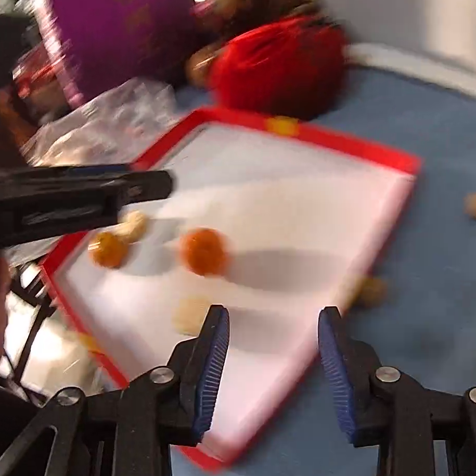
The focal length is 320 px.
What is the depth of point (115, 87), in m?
0.445
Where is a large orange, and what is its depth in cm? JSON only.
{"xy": [203, 253], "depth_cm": 23.0}
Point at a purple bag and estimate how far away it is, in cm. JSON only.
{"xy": [113, 4], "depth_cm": 34.0}
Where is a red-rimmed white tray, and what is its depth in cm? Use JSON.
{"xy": [304, 202], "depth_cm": 27.1}
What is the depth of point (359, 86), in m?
0.357
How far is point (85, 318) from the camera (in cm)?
24.4
